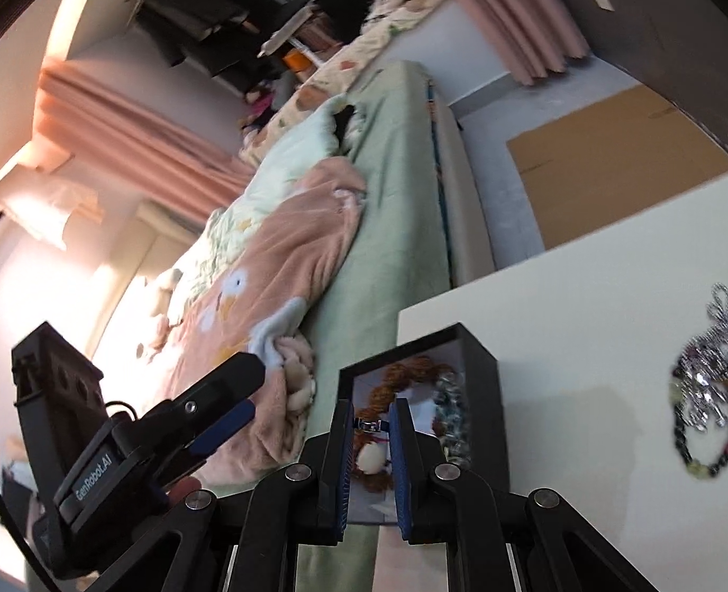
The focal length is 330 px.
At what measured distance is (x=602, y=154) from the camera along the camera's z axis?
727mm

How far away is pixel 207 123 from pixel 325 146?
1640 mm

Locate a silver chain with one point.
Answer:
(708, 403)

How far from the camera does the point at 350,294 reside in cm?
41.9

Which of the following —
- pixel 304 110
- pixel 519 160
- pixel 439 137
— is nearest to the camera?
pixel 439 137

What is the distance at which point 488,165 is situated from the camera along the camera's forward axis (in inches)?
43.67

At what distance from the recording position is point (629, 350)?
0.149 m

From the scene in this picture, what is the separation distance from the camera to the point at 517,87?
1.235m

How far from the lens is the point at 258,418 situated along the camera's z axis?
0.329 m

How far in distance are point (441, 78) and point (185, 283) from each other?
150.6 cm

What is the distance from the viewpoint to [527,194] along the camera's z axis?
88.7cm

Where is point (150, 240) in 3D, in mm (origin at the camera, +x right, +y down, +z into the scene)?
(-1576, -447, 2028)

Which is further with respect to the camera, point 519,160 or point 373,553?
point 519,160

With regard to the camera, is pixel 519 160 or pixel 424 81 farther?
pixel 424 81

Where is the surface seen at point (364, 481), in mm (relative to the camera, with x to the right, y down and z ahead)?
(0, 124, 194)

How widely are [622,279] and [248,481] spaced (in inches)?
16.87

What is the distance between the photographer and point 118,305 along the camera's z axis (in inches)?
68.39

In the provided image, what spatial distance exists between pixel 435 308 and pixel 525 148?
1.042m
